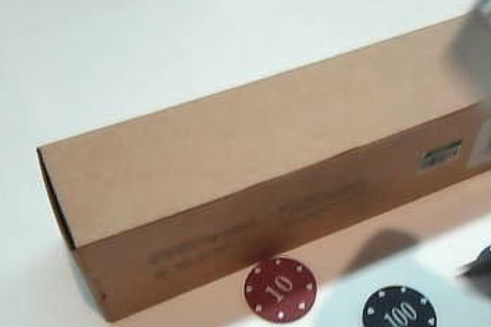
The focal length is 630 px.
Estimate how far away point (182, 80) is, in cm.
41.8
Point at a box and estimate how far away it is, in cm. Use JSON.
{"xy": [174, 198], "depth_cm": 28.4}
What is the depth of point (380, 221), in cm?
36.4
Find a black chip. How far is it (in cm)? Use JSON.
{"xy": [397, 313], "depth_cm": 33.1}
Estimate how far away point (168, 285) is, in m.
0.32
